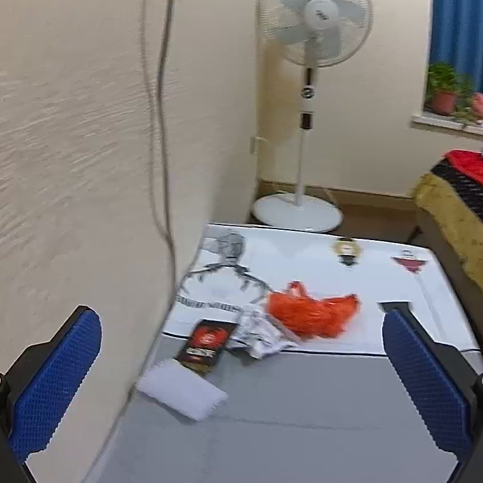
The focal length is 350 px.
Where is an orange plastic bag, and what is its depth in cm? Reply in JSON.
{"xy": [310, 313], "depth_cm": 46.6}
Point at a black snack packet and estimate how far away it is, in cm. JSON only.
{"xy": [204, 345], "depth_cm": 42.8}
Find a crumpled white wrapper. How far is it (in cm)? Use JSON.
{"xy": [262, 335], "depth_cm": 44.4}
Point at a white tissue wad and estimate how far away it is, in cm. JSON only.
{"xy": [183, 392], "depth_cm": 35.4}
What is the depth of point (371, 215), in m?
1.65
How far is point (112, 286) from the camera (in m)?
0.33
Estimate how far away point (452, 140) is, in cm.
155.2
